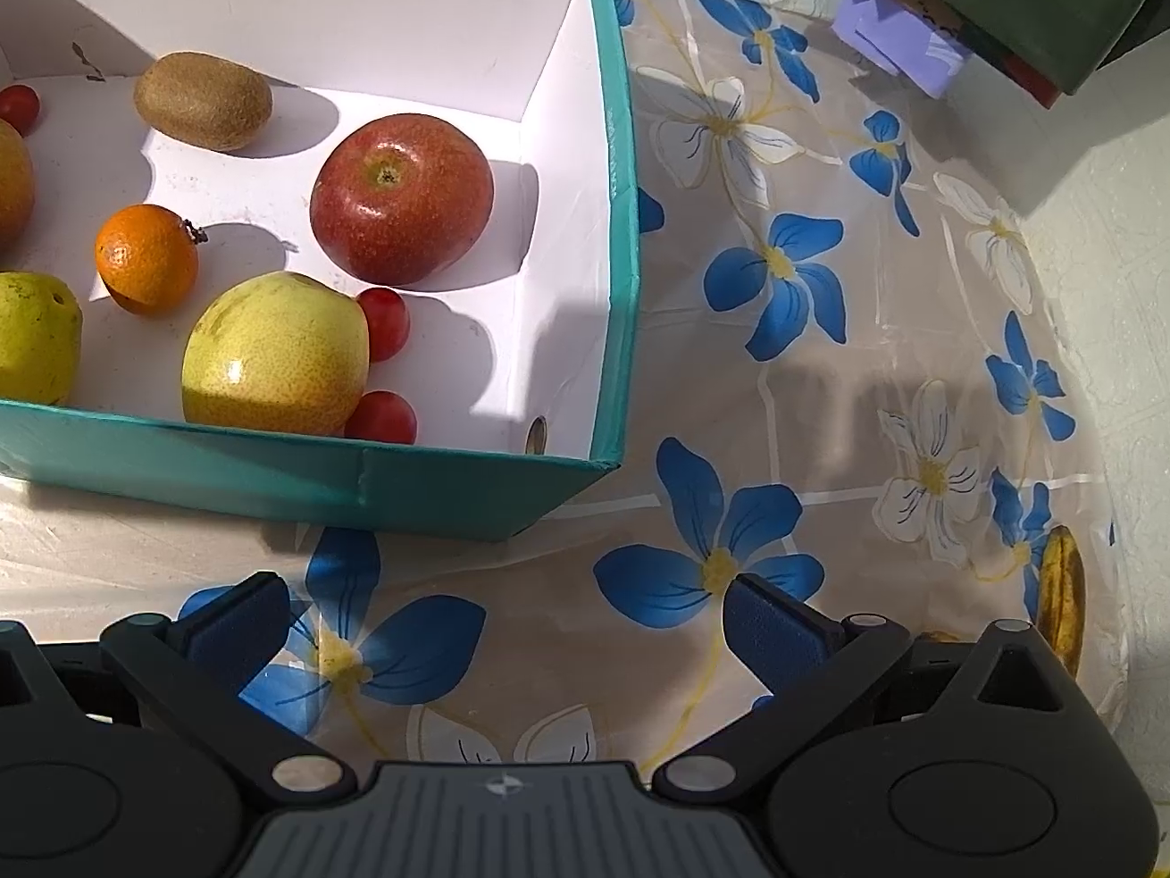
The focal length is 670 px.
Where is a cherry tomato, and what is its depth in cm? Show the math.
Position in the image: (389, 323)
Endpoints: (378, 287), (393, 355)
Apparent size = sqrt((393 - 378)^2 + (355 - 287)^2) = 70 px
Real size ≈ 2.5 cm
Distance from the camera = focal length * real size / apparent size = 670 * 2.5 / 70 = 23.9 cm
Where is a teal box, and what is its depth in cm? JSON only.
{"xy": [370, 9], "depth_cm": 23.5}
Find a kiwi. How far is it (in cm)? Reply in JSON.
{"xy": [206, 102], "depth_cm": 22.8}
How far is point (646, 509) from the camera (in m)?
0.251
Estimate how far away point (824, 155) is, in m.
0.347
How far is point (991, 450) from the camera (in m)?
0.314
